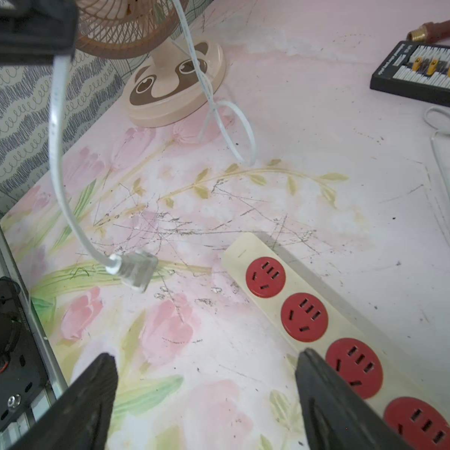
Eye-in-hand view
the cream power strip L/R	right
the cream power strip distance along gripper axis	3.5 inches
